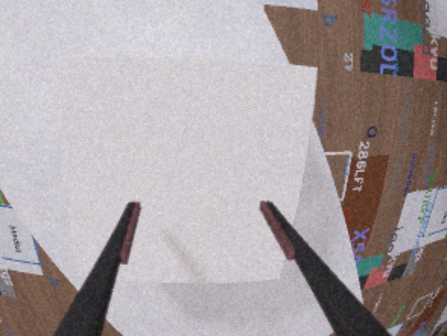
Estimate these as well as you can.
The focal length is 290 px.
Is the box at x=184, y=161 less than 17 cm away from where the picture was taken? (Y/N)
Y
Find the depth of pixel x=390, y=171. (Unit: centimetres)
22.9
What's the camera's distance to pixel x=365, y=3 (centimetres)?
17.6
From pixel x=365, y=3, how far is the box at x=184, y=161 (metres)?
0.180
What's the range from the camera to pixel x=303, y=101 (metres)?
0.121
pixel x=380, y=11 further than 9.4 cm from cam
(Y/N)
Y
